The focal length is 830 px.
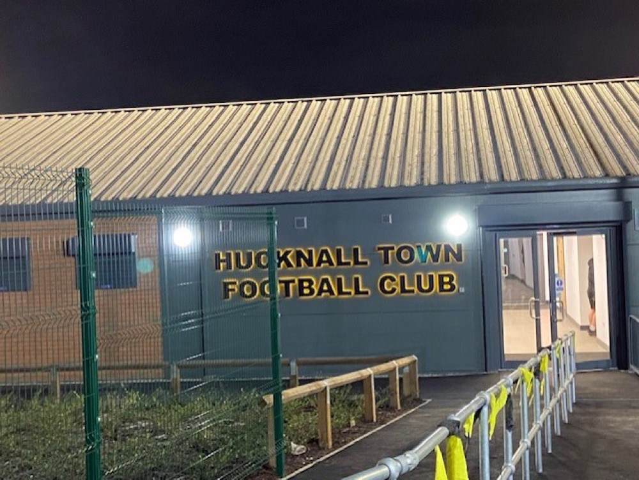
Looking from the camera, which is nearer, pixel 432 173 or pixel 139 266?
pixel 139 266

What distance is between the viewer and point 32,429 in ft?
22.0

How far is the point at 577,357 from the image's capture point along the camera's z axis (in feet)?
48.4

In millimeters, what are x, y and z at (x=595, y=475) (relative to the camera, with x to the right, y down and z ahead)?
(2504, 2133, 7559)

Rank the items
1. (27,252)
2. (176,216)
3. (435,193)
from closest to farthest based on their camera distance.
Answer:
1. (27,252)
2. (176,216)
3. (435,193)

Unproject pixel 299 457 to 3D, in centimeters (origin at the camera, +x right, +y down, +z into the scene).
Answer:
(-22, 233, 892)

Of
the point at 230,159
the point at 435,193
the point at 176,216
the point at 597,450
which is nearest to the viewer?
the point at 176,216

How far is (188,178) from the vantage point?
16531 mm

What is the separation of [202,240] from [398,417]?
191 inches

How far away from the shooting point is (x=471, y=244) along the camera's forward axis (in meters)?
14.8

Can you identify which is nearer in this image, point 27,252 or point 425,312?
point 27,252

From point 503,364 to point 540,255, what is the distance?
6.79 feet

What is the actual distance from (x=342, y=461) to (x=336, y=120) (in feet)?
41.4

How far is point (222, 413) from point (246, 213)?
6.39ft

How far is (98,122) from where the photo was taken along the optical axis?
22.6m

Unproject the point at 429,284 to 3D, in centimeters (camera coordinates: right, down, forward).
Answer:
(196, 79, 1489)

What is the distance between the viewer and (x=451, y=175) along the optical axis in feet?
49.5

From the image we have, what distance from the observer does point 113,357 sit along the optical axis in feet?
22.5

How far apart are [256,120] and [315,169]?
16.8ft

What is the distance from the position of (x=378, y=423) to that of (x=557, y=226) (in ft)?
19.6

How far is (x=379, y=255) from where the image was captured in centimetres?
1506

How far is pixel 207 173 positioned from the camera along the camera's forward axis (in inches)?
656

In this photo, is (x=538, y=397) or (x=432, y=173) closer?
(x=538, y=397)
